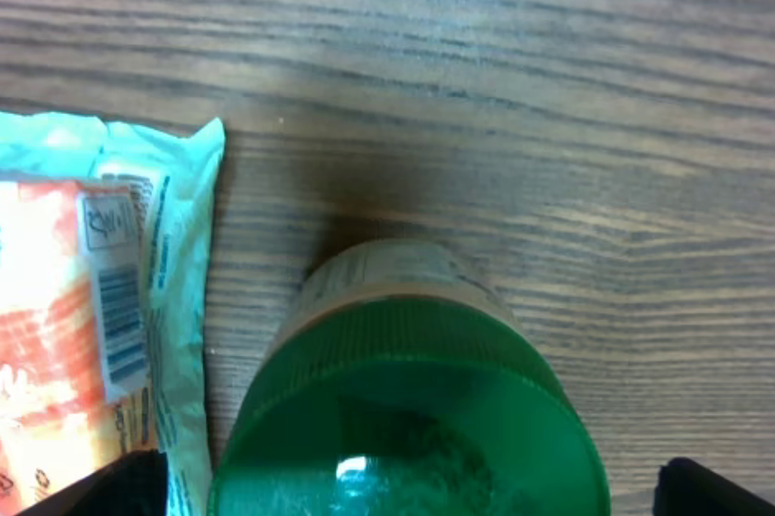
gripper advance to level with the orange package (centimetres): 1.9
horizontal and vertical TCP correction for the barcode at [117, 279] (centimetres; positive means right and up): (-6.4, +2.4)
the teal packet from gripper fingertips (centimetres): 12.4
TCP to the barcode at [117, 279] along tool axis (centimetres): 3.4
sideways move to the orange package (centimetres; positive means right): -8.0
